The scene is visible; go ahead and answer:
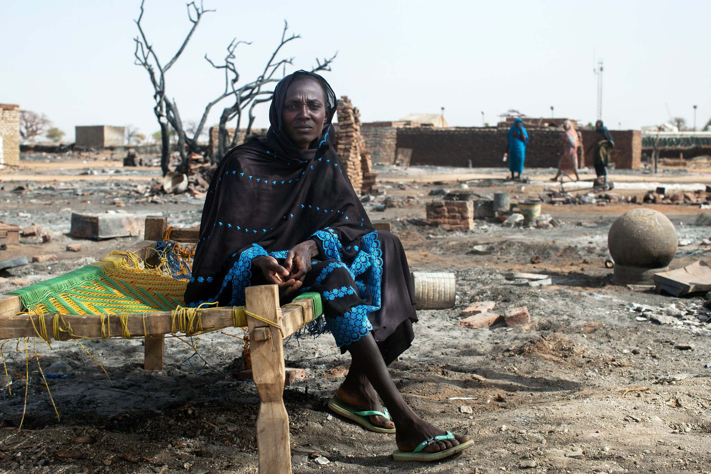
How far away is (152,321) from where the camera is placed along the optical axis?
6.61 feet

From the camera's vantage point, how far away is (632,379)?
10.1ft

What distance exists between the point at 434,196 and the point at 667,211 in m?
5.49

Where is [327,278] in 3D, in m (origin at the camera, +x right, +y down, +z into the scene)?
(-0.11, 0.17, 2.25)

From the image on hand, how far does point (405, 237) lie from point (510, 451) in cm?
685

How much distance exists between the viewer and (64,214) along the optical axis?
1056 cm

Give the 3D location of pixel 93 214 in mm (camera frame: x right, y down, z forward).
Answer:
(-3693, -319, 7914)

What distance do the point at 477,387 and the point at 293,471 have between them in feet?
4.20

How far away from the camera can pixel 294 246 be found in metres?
2.47

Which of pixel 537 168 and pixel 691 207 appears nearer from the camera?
pixel 691 207

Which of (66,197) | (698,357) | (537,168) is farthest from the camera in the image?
(537,168)

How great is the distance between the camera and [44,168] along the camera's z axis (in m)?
26.0

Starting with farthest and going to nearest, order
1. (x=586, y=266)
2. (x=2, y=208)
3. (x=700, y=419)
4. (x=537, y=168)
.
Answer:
(x=537, y=168), (x=2, y=208), (x=586, y=266), (x=700, y=419)

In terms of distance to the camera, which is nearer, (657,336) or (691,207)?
(657,336)

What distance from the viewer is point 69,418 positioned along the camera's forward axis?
2420mm

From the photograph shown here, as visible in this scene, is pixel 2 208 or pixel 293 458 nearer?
pixel 293 458

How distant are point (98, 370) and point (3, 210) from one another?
982 centimetres

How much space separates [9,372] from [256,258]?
1.77m

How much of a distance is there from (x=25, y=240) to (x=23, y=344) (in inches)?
192

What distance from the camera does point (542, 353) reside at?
3506 millimetres

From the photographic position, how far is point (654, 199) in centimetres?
1291

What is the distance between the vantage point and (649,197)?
13.0 m

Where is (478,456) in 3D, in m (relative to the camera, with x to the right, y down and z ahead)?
(0.44, 0.79, 2.01)
